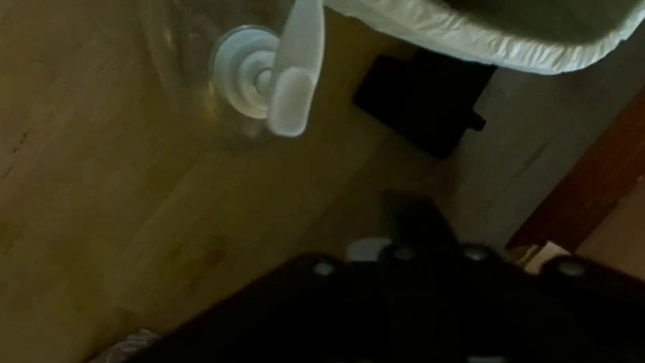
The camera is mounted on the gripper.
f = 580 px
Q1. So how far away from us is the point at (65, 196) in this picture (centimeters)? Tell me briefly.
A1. The point at (65, 196) has a depth from the camera of 42.4 cm.

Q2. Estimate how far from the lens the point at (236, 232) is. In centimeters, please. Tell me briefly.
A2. The distance between the lens and the point at (236, 232) is 48.2 cm.

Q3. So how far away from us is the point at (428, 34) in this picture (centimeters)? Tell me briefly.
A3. The depth of the point at (428, 34) is 24.6 cm.

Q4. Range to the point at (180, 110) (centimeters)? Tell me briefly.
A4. The point at (180, 110) lies at roughly 43.0 cm from the camera.

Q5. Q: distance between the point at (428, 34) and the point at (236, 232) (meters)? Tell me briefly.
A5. The point at (428, 34) and the point at (236, 232) are 0.283 m apart.

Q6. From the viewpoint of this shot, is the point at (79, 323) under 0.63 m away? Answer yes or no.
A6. yes

